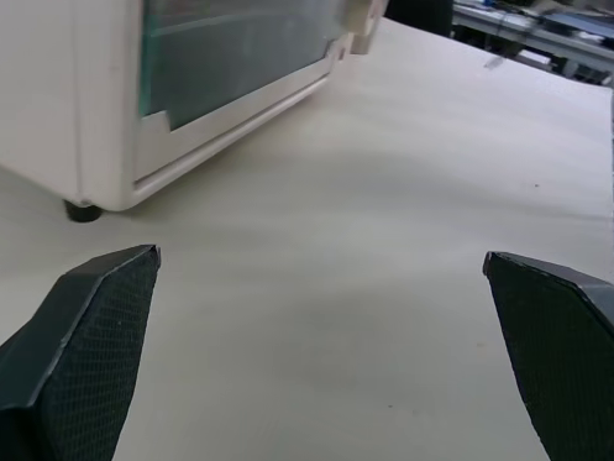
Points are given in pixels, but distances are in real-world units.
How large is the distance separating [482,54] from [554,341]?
614 mm

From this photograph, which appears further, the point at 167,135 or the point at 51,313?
the point at 167,135

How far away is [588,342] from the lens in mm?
72

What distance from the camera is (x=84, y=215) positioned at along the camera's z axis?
229 mm

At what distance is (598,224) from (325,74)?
9.46 inches

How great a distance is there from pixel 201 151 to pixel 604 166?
1.112 feet

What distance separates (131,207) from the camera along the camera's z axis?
0.227 meters

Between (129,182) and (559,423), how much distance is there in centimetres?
19.2

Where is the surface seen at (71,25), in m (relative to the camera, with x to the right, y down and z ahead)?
(-0.090, -0.079, 0.182)

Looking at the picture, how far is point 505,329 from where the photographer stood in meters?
0.096

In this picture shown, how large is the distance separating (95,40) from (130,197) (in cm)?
7.0

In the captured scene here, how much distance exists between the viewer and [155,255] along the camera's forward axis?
3.94 inches

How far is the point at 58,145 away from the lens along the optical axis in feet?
0.706

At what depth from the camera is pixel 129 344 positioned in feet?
0.270

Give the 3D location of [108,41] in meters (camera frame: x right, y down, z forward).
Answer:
(-0.075, -0.072, 0.180)

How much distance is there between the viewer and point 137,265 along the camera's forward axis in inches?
3.51

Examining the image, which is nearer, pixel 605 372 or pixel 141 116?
pixel 605 372

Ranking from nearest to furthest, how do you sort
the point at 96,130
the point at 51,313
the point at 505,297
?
the point at 51,313 → the point at 505,297 → the point at 96,130

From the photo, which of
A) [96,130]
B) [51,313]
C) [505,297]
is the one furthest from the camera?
[96,130]

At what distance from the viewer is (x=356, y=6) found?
1.382 feet

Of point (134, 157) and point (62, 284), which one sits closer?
point (62, 284)

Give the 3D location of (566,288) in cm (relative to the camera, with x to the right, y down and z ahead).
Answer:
(4.1, 0.9, 7.8)

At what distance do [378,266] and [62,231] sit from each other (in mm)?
153
